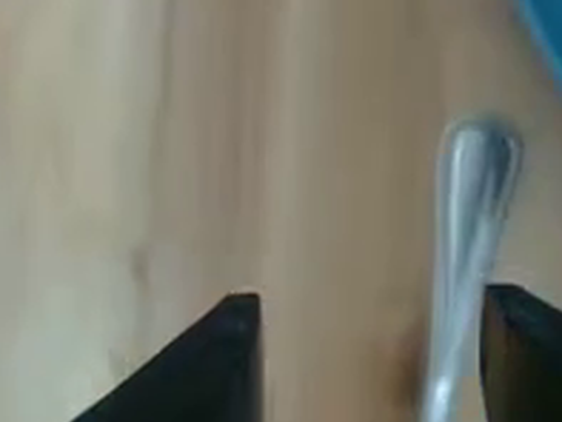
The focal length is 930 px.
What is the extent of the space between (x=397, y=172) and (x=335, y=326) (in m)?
0.044

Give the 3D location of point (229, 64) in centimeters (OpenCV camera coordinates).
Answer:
(-1.4, -4.0, 25.1)

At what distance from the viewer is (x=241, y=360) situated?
0.087 m

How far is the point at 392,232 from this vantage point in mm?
241

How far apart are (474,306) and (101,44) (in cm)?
12.2

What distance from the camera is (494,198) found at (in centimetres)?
24.1

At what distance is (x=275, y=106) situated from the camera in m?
0.248

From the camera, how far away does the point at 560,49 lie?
223 mm

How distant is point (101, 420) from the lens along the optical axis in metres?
0.073

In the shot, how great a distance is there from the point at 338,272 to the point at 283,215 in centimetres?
2.0

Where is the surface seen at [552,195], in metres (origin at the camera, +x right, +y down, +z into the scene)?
(0.071, -0.004, 0.241)

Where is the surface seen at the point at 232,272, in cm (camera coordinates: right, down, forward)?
(-1.2, 1.6, 24.0)

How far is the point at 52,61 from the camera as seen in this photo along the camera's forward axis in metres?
0.252

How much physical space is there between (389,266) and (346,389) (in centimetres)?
3.3

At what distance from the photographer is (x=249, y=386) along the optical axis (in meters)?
0.090

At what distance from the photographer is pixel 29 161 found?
0.246m
